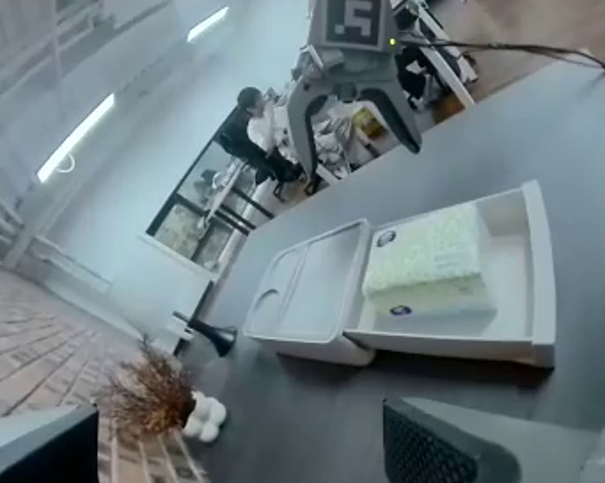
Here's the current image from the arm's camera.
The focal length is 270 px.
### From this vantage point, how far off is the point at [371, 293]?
0.310 meters

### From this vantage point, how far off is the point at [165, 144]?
3.759 meters

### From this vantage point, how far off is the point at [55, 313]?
1.275 meters

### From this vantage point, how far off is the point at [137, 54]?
2.711 meters

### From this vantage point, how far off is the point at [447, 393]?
0.255 meters

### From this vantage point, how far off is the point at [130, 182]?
3.408 meters

